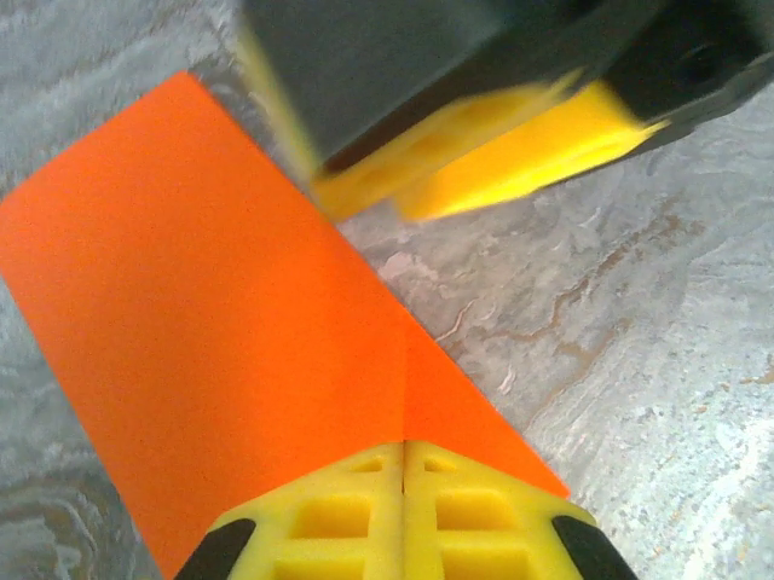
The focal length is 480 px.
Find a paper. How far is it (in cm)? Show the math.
Location: (219, 328)
Edges: (120, 493), (370, 271)
Apparent size = sqrt((370 - 120)^2 + (493 - 271)^2) = 334 px
True size: about 10.0 cm
Depth = focal length * true size / apparent size = 480 * 10.0 / 334 = 14.4 cm
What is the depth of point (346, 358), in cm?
14.3
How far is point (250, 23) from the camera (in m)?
0.080
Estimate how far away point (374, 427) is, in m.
0.136
